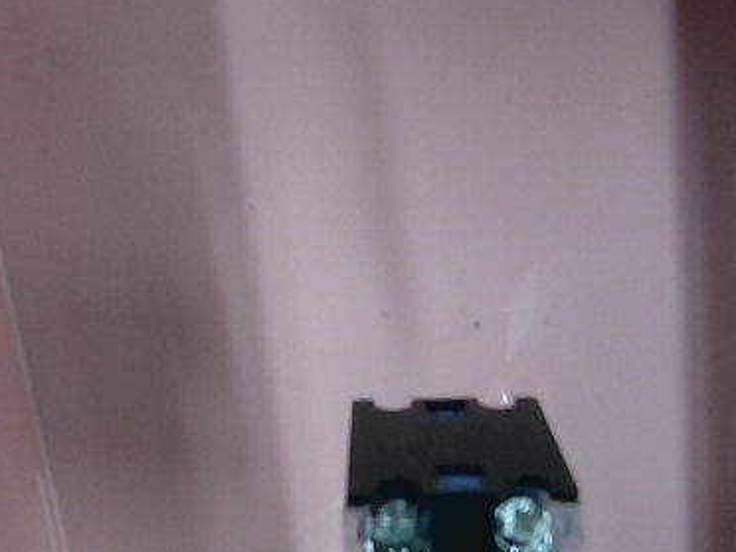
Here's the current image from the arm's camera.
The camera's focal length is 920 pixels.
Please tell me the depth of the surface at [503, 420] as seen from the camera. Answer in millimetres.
138 mm.
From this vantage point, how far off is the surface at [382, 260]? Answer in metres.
0.213 m.
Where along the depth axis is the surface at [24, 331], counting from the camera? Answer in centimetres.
21.5 cm.
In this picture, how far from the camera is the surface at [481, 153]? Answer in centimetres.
20.9 cm.
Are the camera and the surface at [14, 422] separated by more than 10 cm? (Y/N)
Y.
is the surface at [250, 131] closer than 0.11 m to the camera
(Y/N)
N.
